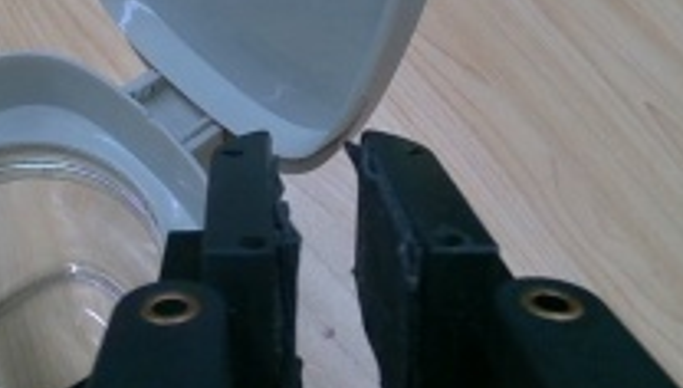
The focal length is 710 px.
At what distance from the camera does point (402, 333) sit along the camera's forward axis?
0.278 feet

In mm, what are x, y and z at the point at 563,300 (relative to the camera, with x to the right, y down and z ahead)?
(22, 10, 75)

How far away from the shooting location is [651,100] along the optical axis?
0.331 metres

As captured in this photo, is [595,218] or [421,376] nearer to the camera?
[421,376]

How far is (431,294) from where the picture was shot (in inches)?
3.16

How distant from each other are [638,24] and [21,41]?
0.285 meters

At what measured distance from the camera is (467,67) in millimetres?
318

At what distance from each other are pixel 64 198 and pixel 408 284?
185 mm

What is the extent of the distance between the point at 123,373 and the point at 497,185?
0.240 meters

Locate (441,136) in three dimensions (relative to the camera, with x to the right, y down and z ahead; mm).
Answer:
(39, -24, 294)

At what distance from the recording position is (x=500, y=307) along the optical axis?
75 millimetres

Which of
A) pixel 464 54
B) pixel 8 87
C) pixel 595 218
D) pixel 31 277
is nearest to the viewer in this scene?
pixel 8 87

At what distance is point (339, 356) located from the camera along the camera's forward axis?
9.33 inches

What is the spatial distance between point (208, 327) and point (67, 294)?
0.575ft

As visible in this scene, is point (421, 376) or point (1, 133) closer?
point (421, 376)

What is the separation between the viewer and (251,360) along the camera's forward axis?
0.262 feet

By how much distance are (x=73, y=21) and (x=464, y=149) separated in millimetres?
169

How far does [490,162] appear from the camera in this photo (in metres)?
0.293

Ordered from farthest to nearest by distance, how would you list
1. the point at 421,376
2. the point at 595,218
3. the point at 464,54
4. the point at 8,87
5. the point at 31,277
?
the point at 464,54, the point at 595,218, the point at 31,277, the point at 8,87, the point at 421,376

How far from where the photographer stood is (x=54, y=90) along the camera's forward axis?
0.502 feet

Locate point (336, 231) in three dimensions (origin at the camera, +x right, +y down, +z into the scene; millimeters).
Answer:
(-3, 13, 261)

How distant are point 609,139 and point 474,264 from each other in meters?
0.254

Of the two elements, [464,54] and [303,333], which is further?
[464,54]
